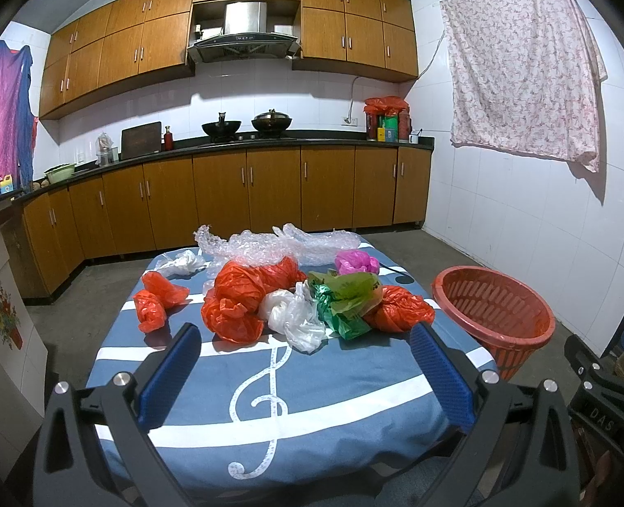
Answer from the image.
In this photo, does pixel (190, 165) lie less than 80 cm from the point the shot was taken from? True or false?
False

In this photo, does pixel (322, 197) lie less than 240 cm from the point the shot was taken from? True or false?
True

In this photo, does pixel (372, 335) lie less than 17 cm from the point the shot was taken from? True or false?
False

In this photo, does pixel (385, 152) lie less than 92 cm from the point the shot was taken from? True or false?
False

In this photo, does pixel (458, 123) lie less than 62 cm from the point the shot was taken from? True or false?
False

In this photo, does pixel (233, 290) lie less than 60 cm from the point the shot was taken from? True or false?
True

